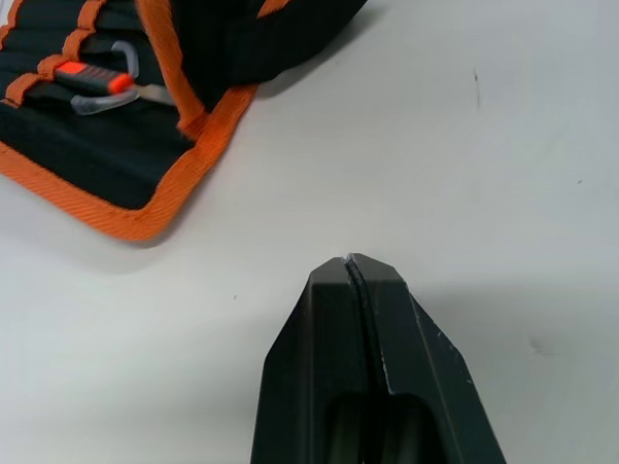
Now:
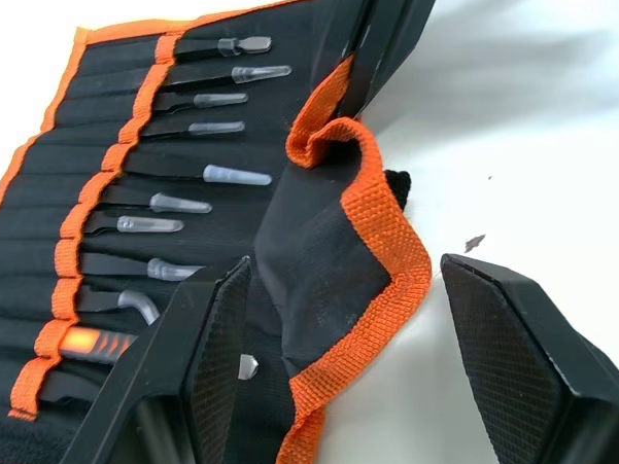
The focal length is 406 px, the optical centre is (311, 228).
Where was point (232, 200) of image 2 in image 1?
out of view
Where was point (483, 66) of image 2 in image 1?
out of view
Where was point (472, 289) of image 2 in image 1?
on the gripper
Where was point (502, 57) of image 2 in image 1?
out of view
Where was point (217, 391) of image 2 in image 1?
on the gripper
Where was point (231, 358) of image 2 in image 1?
on the gripper
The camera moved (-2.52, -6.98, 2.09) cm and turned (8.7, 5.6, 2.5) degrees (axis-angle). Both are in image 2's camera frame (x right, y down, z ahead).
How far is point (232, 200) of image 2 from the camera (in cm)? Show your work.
Same point in image 1: out of view, so can't triangulate
Depth: about 14.6 cm
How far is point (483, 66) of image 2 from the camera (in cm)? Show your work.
Same point in image 1: out of view, so can't triangulate
Depth: about 13.6 cm
